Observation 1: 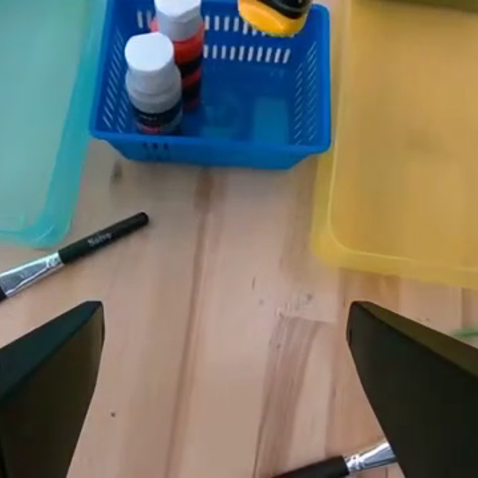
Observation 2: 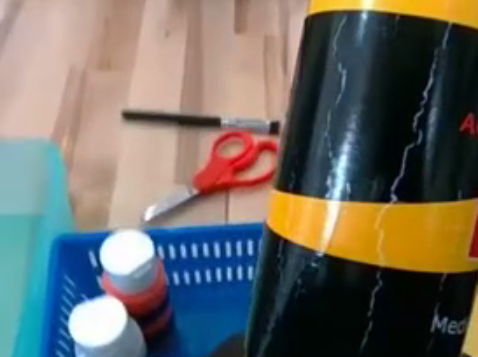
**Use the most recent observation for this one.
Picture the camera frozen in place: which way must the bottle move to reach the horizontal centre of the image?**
Left.

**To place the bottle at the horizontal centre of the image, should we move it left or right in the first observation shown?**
Right.

